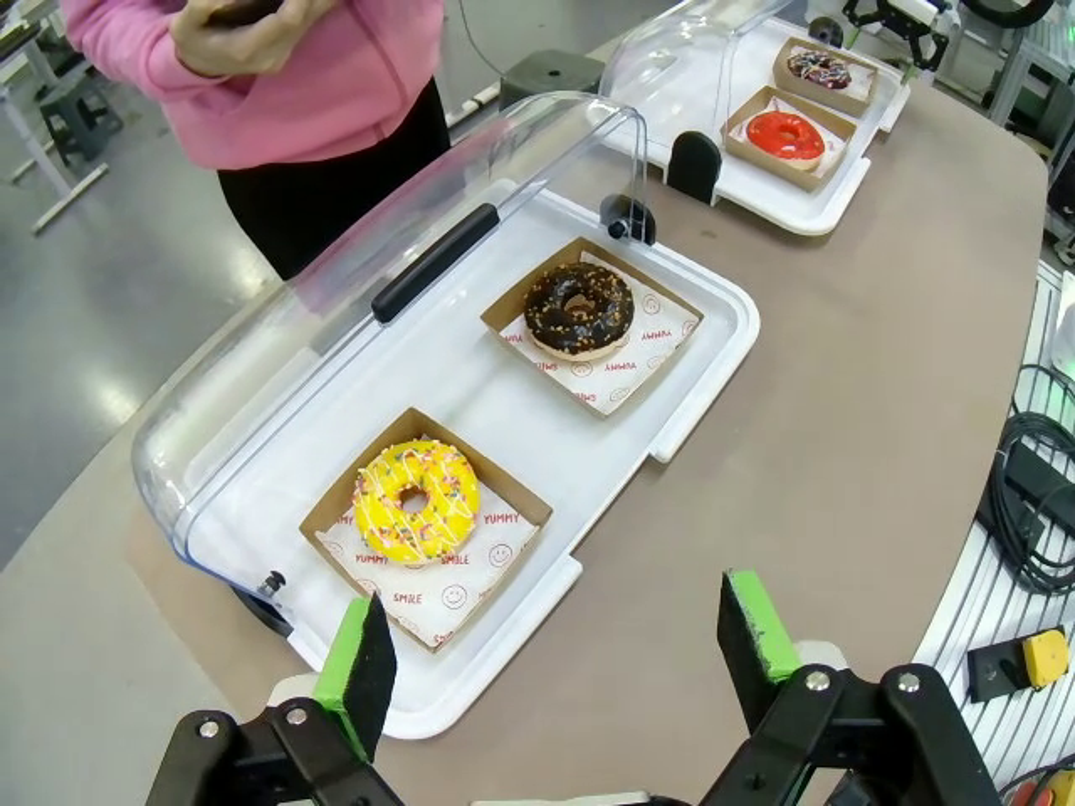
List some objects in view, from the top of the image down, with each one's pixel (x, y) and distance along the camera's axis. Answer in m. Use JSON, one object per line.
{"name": "clear plastic lid", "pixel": [676, 69], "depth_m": 0.523}
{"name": "chocolate donut", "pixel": [823, 69], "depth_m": 0.671}
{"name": "gray stool", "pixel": [538, 73], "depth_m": 1.560}
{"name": "brown cardboard box", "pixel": [783, 79], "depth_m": 0.675}
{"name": "white tray", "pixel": [681, 103], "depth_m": 0.549}
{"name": "gray stool", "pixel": [79, 120], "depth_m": 2.238}
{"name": "brown cardboard box", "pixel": [837, 125], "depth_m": 0.627}
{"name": "red donut", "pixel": [786, 136], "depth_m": 0.600}
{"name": "chocolate donut", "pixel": [578, 311], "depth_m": 0.501}
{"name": "white tray", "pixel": [437, 358], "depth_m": 0.521}
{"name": "brown cardboard box", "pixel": [595, 387], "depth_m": 0.497}
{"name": "clear plastic lid", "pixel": [229, 464], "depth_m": 0.293}
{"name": "yellow donut", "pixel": [435, 469], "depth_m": 0.433}
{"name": "brown cardboard box", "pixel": [336, 501], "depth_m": 0.442}
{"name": "coiled black cable", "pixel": [1040, 573], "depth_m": 0.506}

